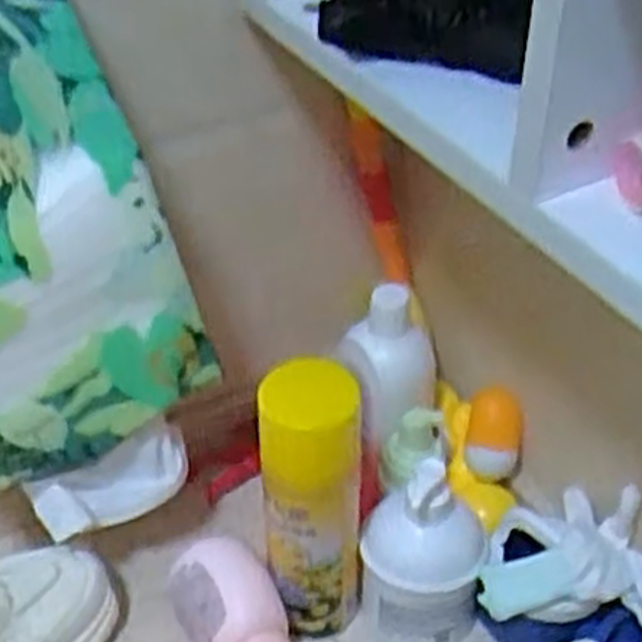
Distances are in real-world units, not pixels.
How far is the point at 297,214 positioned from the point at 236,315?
0.122m

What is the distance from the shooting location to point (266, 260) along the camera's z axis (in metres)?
0.847

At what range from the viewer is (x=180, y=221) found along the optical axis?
0.807 m

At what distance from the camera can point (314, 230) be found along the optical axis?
32.48 inches

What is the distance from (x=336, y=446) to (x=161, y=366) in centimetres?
13.4

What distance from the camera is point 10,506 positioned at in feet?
2.628

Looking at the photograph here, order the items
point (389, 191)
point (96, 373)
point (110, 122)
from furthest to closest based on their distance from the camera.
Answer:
point (389, 191) → point (96, 373) → point (110, 122)

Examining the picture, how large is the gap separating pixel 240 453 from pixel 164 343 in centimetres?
20.9

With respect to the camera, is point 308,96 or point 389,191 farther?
point 389,191

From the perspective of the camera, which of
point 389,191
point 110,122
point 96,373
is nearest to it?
point 110,122

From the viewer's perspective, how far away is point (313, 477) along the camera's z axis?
0.644 meters

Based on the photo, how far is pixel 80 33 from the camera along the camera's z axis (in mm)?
603

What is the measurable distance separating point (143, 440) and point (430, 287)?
0.261 metres

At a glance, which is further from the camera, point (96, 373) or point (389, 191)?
point (389, 191)

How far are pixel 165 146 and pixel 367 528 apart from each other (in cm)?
29.4

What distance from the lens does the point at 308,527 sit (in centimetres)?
67.4

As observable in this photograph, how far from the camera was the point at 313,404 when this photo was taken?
62.9 centimetres

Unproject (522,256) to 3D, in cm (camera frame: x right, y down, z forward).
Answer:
(14.3, -4.4, 77.2)

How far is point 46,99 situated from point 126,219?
8.0 centimetres

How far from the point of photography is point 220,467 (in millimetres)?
863

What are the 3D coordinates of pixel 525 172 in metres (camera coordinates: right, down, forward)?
(0.093, -0.066, 0.500)

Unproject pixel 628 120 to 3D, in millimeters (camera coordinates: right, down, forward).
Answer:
(131, -84, 476)
